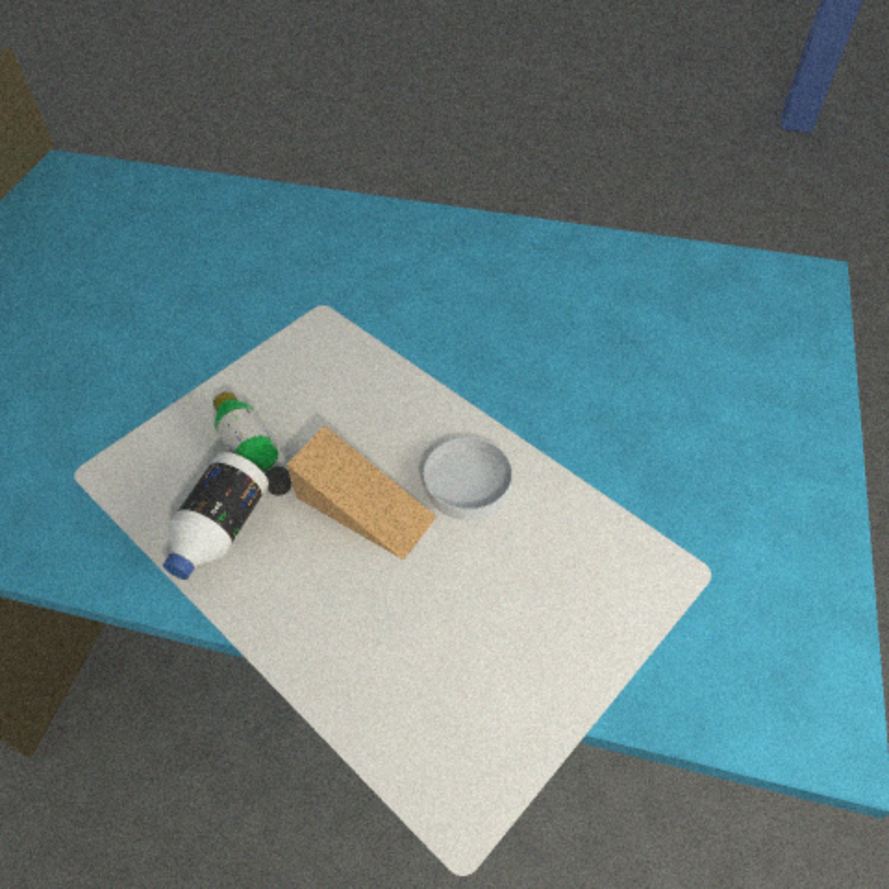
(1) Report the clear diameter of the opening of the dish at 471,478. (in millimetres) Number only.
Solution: 100
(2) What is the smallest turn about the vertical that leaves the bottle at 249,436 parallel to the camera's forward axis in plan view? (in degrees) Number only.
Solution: 30
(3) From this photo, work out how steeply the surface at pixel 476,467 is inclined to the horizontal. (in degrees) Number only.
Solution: 0
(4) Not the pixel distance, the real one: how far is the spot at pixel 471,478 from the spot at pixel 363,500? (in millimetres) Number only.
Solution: 133
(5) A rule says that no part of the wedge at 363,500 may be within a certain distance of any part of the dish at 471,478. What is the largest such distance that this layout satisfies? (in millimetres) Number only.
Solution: 8
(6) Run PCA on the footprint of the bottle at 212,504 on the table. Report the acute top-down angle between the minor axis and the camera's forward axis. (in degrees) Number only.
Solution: 69
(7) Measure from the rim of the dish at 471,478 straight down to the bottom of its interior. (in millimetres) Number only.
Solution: 20
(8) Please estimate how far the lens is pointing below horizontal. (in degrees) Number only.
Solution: 52
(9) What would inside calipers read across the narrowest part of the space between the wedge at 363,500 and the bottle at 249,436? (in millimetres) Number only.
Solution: 46
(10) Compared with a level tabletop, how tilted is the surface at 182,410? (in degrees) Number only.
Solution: 1
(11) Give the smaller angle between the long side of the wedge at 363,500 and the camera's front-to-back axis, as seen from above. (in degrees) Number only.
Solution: 56
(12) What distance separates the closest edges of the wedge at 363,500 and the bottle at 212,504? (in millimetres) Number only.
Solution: 27
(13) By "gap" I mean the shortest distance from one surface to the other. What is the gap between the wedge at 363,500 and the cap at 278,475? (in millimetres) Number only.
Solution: 13
